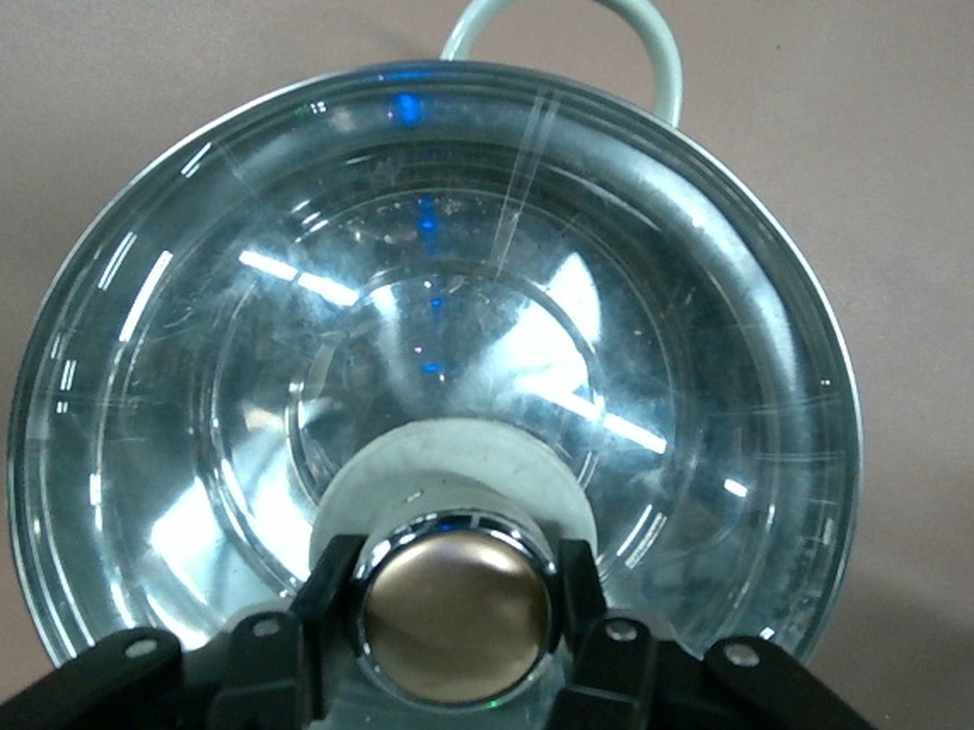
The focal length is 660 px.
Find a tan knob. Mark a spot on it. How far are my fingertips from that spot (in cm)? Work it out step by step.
Where the fingertips would meet: at (460, 596), depth ≈ 16.4 cm
Tan knob: at (454, 614), depth ≈ 12.5 cm
Forward = object depth - fingertip depth = 12.5 - 16.4 = -3.9 cm
Right of the fingertips ≈ 0.1 cm
Down from the fingertips ≈ -1.1 cm
Straight-line distance = √(forward² + right² + down²) = √((-3.9)² + 0.1² + (-1.1)²) = 4.1 cm
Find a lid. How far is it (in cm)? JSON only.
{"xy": [437, 357], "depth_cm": 20.7}
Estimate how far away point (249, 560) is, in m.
0.204
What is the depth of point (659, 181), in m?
0.174
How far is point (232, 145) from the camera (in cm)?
16.2
